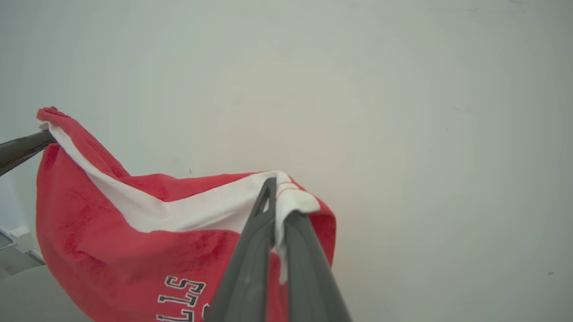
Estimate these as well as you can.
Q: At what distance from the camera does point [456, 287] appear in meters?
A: 0.306 m
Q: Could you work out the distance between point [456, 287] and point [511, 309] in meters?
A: 0.079 m
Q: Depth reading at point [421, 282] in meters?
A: 0.322 m
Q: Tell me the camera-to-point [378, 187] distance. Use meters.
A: 0.343 m
